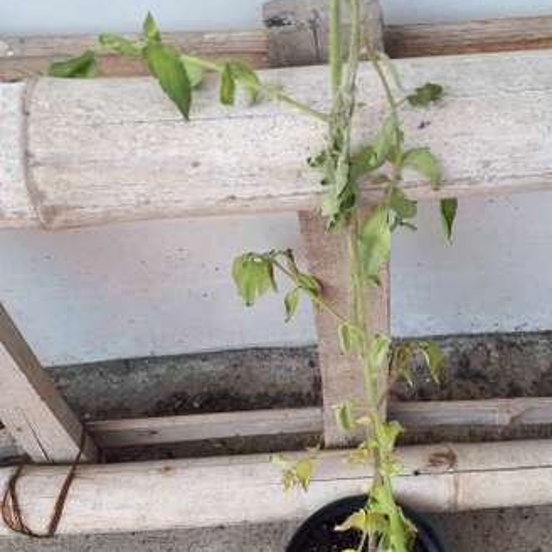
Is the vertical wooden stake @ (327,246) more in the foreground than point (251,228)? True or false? true
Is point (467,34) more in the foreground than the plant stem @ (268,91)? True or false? false
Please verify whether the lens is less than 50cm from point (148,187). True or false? false
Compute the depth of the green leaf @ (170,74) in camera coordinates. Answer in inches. 35.1in
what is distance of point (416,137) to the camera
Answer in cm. 94.5cm
